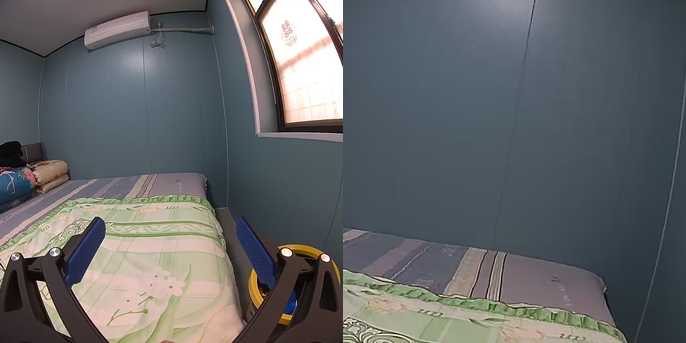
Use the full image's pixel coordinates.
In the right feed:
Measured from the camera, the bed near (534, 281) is 1.37 m away.
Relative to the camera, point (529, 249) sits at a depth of 1.83 m.
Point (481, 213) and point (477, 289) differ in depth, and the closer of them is point (477, 289).
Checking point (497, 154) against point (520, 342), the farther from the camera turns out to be point (497, 154).
